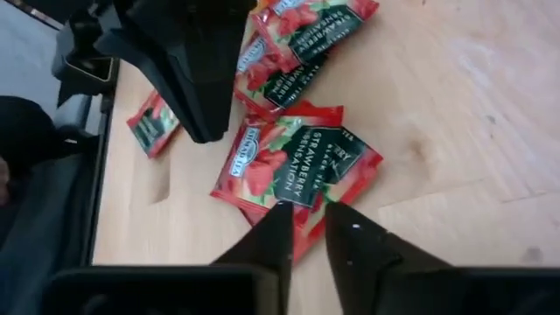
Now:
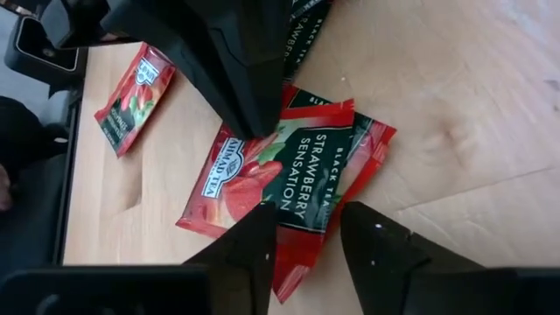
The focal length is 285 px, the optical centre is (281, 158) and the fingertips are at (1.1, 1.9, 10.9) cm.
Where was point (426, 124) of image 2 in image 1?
[402, 143]
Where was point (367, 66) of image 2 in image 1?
[361, 97]
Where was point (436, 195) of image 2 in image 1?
[407, 196]
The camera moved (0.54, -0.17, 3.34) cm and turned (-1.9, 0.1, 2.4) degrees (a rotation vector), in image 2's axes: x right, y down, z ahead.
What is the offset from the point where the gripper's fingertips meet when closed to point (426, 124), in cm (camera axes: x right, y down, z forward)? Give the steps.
Same point in image 1: (402, 143)
Lens distortion: small
Corrected for the turn = (402, 143) rotated by (1.9, -0.1, -2.4) degrees = (401, 128)
Shift in x = 401 - 426 = -25 px
Pixels from centre = 401 - 281 = 120 px
Depth = (focal length * move right - pixels from centre * move ahead) / shift = (285 * 0.54 - 120 * 3.34) / (-25) = (153.9 - 400.8) / (-25) = -246.9 / (-25) = 9.9 cm
Right of the camera = (x - centre x) * depth / focal length = (426 - 281) * 9.9 / 285 = 5.0 cm
Down from the camera = (y - centre y) * depth / focal length = (124 - 158) * 9.9 / 285 = -1.2 cm
From the fingertips = (right, down, depth) - fingertips = (5.0, -1.2, 9.9) - (1.1, 1.9, 10.9) = (3.9, -3.1, -1.0) cm
Is that point where the fingertips would close? no
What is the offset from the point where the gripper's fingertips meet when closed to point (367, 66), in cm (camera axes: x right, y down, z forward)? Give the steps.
Same point in image 1: (361, 97)
Lens distortion: small, but the shift is too small to rely on once the turn is undone
Depth by eye: about 12.0 cm
Right of the camera = (x - centre x) * depth / focal length = (367 - 281) * 12.0 / 285 = 3.6 cm
Down from the camera = (y - centre y) * depth / focal length = (66 - 158) * 12.0 / 285 = -3.9 cm
From the fingertips = (right, down, depth) - fingertips = (3.6, -3.9, 12.0) - (1.1, 1.9, 10.9) = (2.5, -5.8, 1.1) cm
Is that point where the fingertips would close? no
